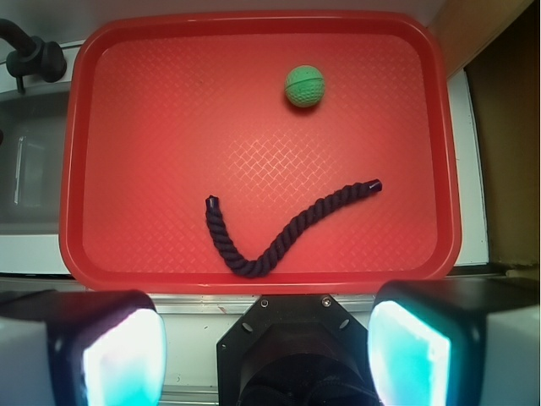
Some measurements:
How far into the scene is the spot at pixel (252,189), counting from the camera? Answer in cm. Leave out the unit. 29.3
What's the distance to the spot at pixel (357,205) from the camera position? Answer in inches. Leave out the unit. 11.5
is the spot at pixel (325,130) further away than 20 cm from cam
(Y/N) Y.
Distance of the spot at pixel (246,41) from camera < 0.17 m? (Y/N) N.
